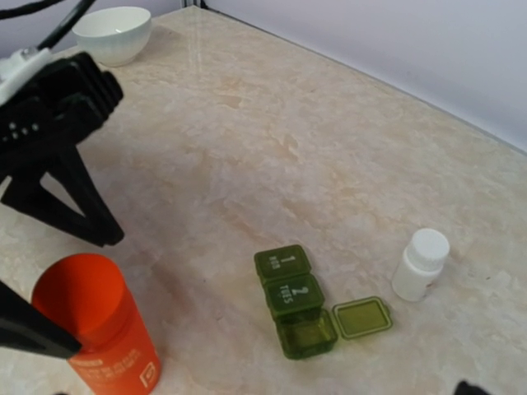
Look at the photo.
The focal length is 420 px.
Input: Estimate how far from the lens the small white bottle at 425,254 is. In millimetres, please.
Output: Somewhere near 288 mm.
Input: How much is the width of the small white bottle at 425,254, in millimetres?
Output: 30 mm wide.
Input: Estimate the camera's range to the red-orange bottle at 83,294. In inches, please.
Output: Close to 8.1 in.
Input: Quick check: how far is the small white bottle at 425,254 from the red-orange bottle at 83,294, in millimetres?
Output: I'd say 226 mm.
